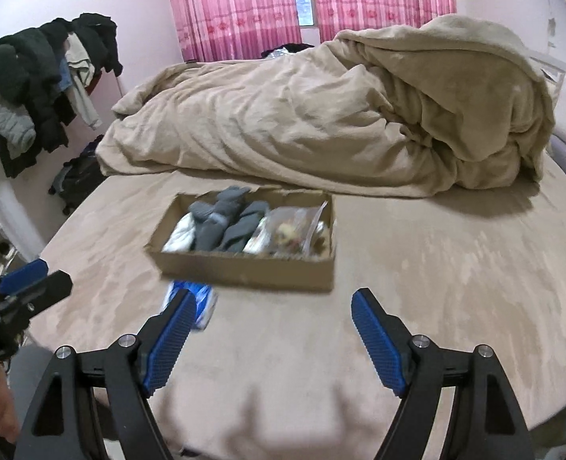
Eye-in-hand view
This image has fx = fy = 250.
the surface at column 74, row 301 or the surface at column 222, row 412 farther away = the surface at column 74, row 301
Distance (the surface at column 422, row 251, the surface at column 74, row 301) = 23 inches
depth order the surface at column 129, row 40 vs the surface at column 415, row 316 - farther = the surface at column 129, row 40
